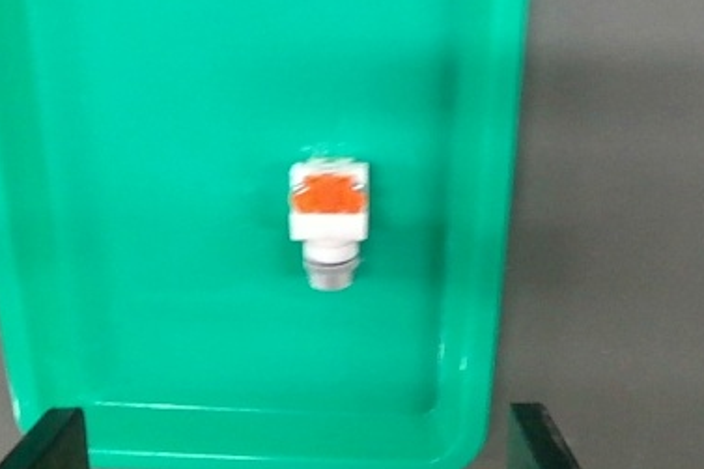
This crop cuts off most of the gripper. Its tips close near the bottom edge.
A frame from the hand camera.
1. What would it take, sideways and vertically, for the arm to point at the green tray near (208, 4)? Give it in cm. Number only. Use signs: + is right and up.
(-5.7, +13.1)
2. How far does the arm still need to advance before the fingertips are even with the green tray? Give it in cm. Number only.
20.2
